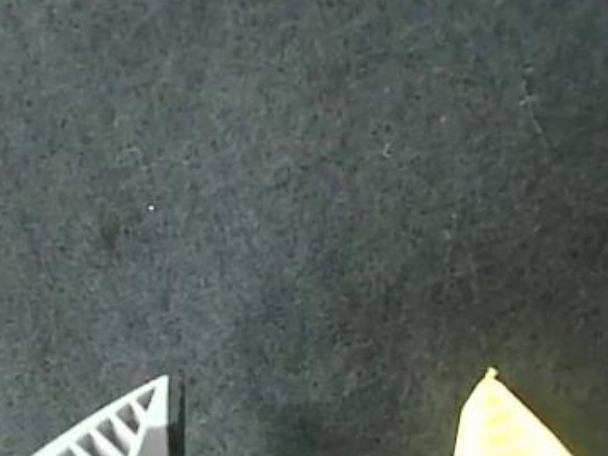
Distance (the surface at (154, 9), the black desk @ (200, 87))	1 inch
the black desk @ (200, 87) camera distance	7 inches
the surface at (593, 351) vs the surface at (79, 380) farther	the surface at (79, 380)
the surface at (329, 325) distance from viewpoint	6 inches
camera-to-surface at (295, 113) distance	6 inches
the surface at (295, 113) distance from the surface at (329, 325)	2 inches
true distance the surface at (79, 380) to the surface at (298, 349)	2 inches
